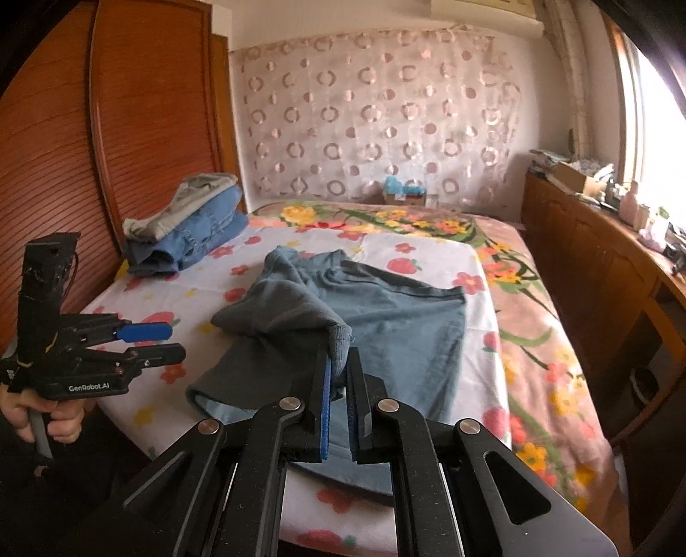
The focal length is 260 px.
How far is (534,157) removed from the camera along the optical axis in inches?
56.71

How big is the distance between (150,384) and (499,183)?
2.255m

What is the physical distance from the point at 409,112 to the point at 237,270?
6.198 feet

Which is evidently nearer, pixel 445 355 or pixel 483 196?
pixel 445 355

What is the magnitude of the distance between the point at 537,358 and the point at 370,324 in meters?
0.529

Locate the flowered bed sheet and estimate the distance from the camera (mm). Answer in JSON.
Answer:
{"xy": [429, 253], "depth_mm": 424}

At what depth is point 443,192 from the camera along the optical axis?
188.3cm

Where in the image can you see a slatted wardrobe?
(129, 129)

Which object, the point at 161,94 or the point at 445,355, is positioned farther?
the point at 161,94

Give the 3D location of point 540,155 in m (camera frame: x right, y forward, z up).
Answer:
(1.509, 1.340, 0.953)

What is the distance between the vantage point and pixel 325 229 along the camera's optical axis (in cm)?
52.6

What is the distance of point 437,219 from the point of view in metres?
1.293

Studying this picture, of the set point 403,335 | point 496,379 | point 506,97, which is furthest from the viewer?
point 506,97

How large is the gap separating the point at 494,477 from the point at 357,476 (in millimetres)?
131

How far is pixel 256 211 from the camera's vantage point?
57.09 inches

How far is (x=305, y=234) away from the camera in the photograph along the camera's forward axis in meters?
0.517

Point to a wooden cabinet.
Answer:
(579, 257)

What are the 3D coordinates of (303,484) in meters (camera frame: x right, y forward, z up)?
(-0.024, 0.152, -0.148)

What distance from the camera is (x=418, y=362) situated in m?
0.239

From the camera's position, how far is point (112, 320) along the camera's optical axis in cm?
19.2
